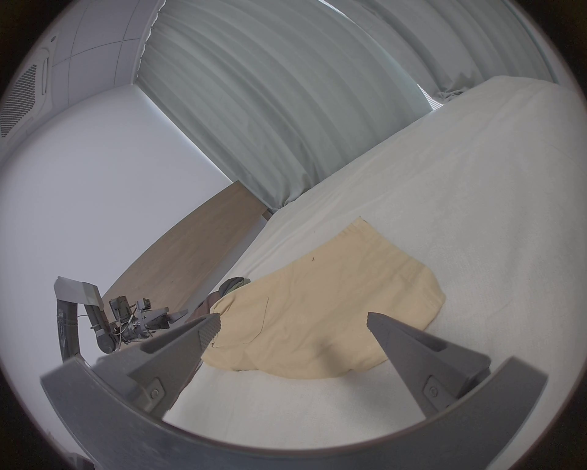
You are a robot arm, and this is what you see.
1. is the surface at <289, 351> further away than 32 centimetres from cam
No.
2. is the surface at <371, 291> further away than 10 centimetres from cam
Yes.
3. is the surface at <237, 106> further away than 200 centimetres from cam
No.
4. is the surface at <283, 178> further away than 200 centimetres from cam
No.
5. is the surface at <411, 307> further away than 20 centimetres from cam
No.
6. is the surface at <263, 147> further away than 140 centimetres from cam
No.
